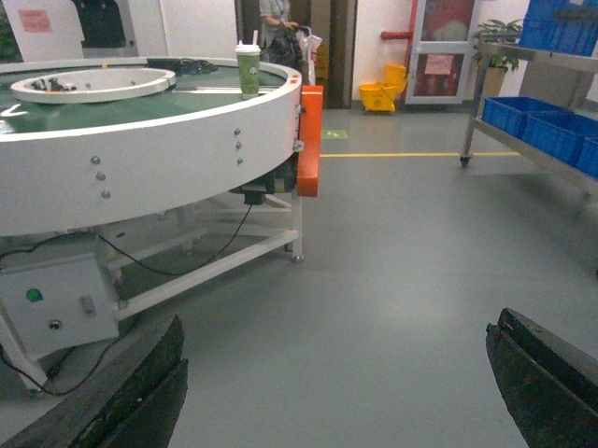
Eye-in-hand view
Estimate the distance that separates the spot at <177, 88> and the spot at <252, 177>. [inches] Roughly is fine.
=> ~28 in
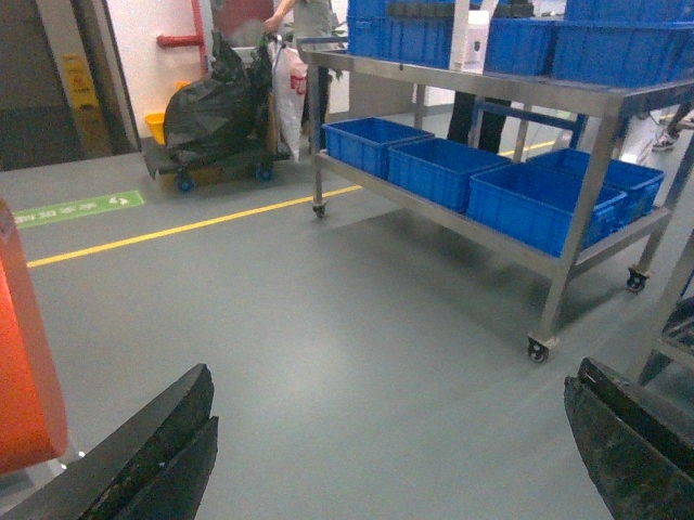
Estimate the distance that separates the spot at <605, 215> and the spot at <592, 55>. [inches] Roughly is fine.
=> ~20 in
